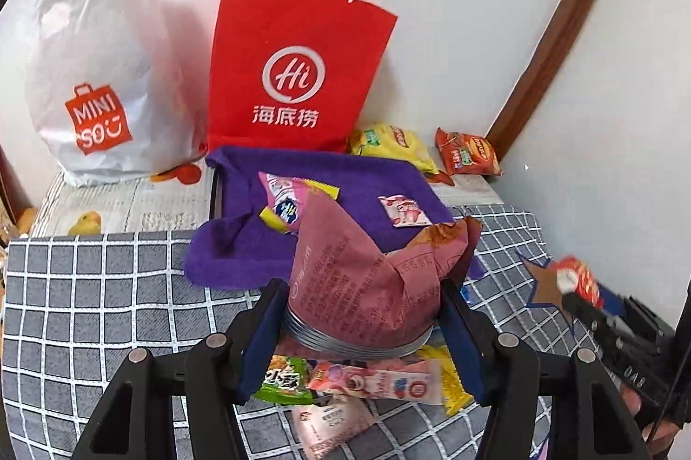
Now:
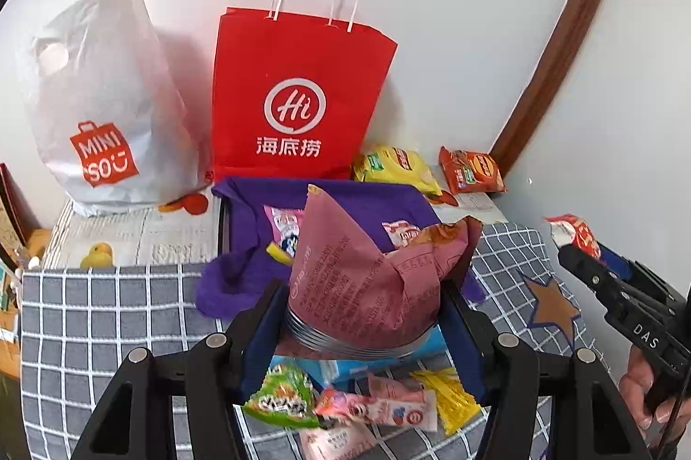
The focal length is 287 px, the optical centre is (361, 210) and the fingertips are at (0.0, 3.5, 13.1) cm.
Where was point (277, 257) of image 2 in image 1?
[270, 223]
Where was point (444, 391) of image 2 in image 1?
[446, 366]
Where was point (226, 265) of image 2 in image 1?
[217, 230]
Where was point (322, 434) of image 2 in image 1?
[315, 411]
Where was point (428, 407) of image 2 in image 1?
[432, 378]
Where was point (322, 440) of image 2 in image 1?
[317, 418]
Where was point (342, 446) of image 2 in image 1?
[337, 424]
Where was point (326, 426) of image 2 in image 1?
[320, 403]
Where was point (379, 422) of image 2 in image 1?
[378, 396]
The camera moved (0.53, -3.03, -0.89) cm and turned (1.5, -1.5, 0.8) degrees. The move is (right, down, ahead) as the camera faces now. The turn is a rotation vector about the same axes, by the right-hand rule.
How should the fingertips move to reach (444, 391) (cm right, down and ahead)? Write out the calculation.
Same point in image 1: (446, 366)
Lens distortion: too large to triangulate
Estimated depth ~ 24.3 cm
Right of the camera ~ 8.6 cm
Down from the camera ~ 18.7 cm
Offset = (right, down, depth) - fingertips = (8.6, 18.7, 24.3) - (0.0, 3.5, 13.1) = (8.6, 15.2, 11.2) cm
Is that point where the fingertips would close? no
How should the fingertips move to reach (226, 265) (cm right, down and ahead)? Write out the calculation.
Same point in image 1: (217, 230)
Lens distortion: too large to triangulate
Estimated depth ~ 29.5 cm
Right of the camera ~ -15.3 cm
Down from the camera ~ 6.2 cm
Offset = (right, down, depth) - fingertips = (-15.3, 6.2, 29.5) - (0.0, 3.5, 13.1) = (-15.3, 2.7, 16.4) cm
Is that point where the fingertips would close? no
